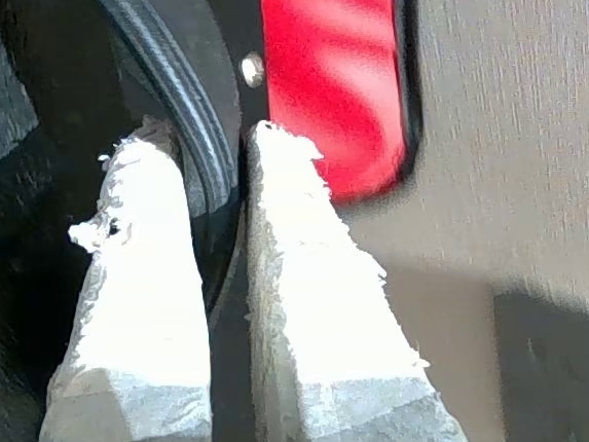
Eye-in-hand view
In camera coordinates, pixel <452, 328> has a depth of 45 cm.
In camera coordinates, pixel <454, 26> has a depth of 31 cm.
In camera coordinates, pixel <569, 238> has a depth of 36 cm.
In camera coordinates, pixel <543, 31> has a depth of 29 cm.
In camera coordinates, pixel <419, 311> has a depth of 46 cm.
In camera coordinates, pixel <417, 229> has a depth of 41 cm.
